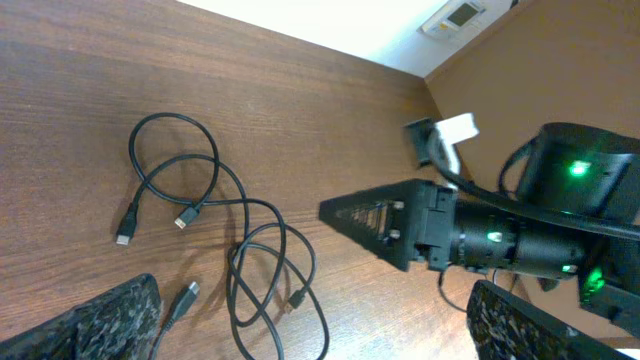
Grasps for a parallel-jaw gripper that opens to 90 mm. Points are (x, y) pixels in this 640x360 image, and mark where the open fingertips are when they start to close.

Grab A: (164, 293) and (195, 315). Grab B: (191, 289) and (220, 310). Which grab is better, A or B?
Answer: A

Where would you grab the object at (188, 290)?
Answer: [[163, 294], [195, 316]]

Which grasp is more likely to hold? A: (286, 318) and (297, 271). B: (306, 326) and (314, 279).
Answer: A

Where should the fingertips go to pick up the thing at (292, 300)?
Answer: [[294, 273], [314, 292]]

